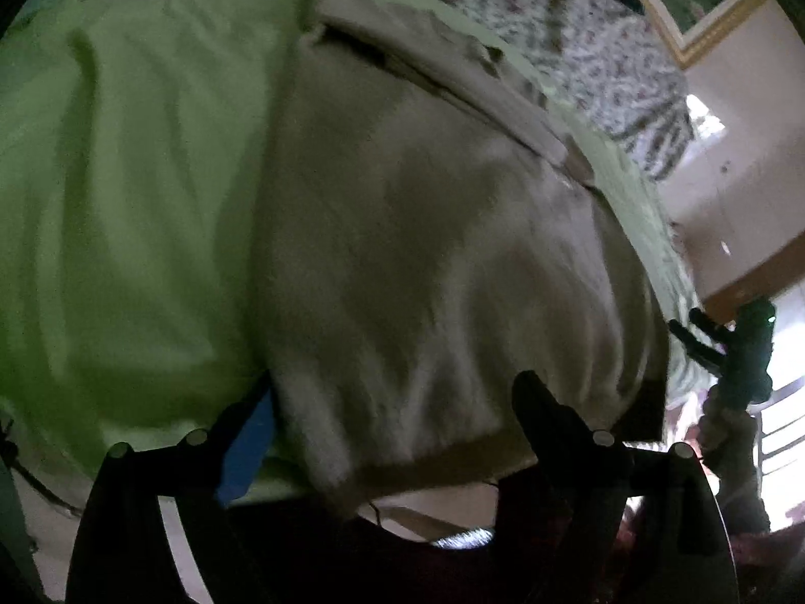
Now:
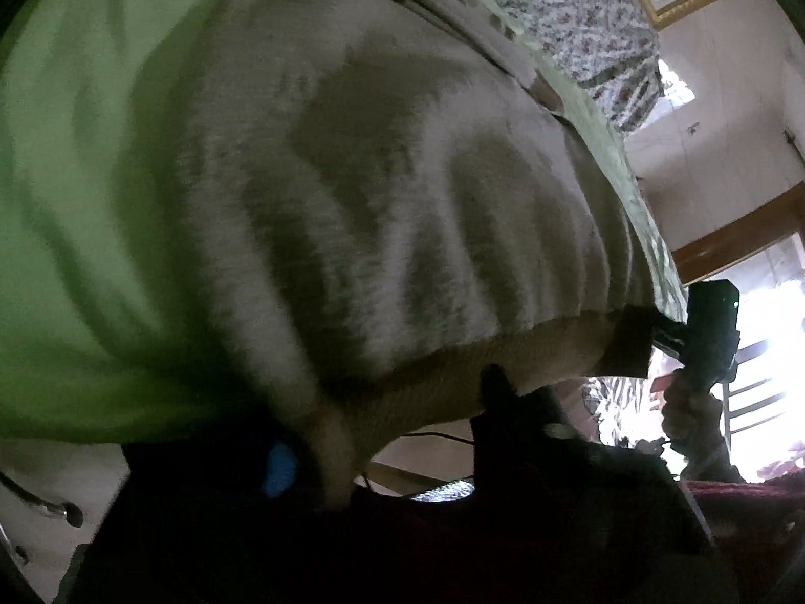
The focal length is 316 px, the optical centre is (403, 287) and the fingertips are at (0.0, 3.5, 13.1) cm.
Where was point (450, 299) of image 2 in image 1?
[461, 410]
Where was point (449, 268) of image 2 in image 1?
[460, 389]
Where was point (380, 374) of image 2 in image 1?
[405, 463]
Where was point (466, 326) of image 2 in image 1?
[474, 426]
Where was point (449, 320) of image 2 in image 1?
[459, 423]
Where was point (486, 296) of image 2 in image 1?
[491, 403]
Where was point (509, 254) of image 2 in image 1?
[516, 367]
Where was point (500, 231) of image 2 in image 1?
[508, 350]
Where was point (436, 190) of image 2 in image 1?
[452, 331]
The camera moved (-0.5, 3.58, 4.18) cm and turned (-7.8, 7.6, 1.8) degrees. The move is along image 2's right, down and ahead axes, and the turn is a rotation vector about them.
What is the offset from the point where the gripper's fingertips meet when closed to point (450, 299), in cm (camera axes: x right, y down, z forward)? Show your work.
In image 1: (461, 410)
Lens distortion: too large to triangulate
Depth ≈ 11.2 cm
Right of the camera = (x - centre x) * depth / focal length = (450 - 403) * 11.2 / 316 = 1.7 cm
Down from the camera = (y - centre y) * depth / focal length = (299 - 287) * 11.2 / 316 = 0.4 cm
From the fingertips = (right, down, depth) - fingertips = (1.7, 0.4, 11.2) - (0.0, 3.5, 13.1) = (1.7, -3.1, -1.9) cm
Between the fingers? no
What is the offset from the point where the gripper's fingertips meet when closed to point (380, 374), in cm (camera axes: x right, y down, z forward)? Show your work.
In image 1: (405, 463)
Lens distortion: too large to triangulate
Depth ≈ 9.4 cm
Right of the camera = (x - centre x) * depth / focal length = (380 - 403) * 9.4 / 316 = -0.7 cm
Down from the camera = (y - centre y) * depth / focal length = (374 - 287) * 9.4 / 316 = 2.6 cm
From the fingertips = (right, down, depth) - fingertips = (-0.7, 2.6, 9.4) - (0.0, 3.5, 13.1) = (-0.7, -0.9, -3.7) cm
Between the fingers? maybe
